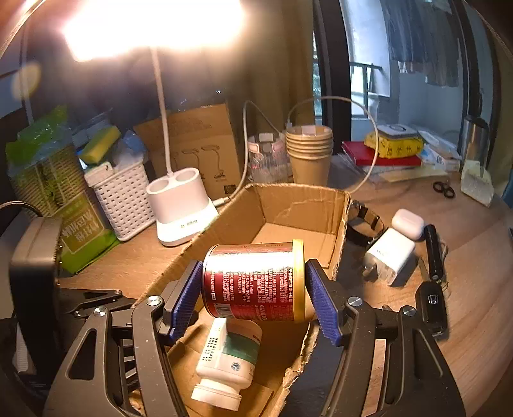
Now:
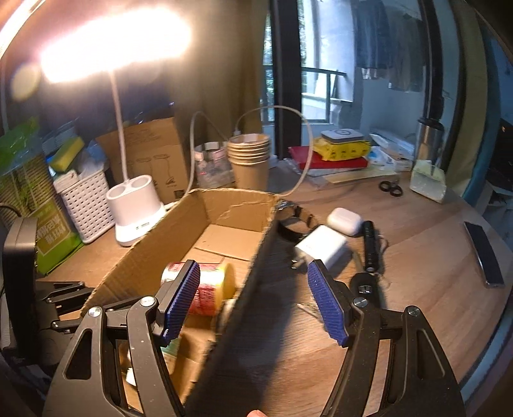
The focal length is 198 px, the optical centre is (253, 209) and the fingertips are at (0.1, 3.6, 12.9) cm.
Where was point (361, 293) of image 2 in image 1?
[429, 303]
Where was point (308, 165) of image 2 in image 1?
[374, 161]
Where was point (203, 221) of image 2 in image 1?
[259, 220]
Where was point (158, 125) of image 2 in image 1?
[207, 113]
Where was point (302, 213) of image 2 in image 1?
[368, 213]
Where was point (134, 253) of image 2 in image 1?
[184, 259]
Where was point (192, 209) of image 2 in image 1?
[248, 206]
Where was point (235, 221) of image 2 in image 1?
[296, 220]
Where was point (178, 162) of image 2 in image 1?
[229, 154]
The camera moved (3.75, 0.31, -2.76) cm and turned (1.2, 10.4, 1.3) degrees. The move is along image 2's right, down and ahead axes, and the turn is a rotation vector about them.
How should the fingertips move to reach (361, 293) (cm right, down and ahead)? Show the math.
Match in image 1: (429, 303)
Lens distortion: too large to triangulate
Depth by eye ≈ 17.6 cm
Right of the camera ≈ 11.5 cm
Down from the camera ≈ 9.0 cm
Offset = (right, down, depth) − fingertips = (11.5, 9.0, 17.6) − (0.1, 3.6, 12.9) = (11.4, 5.4, 4.7) cm
Between the fingers? no
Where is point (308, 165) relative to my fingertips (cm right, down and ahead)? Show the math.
Match in image 1: (374, 161)
Lens distortion: too large to triangulate
Depth by eye ≈ 28.6 cm
Right of the camera ≈ 8.2 cm
Down from the camera ≈ -6.8 cm
Offset = (right, down, depth) − fingertips = (8.2, -6.8, 28.6) − (0.1, 3.6, 12.9) = (8.1, -10.4, 15.7) cm
Between the fingers? no
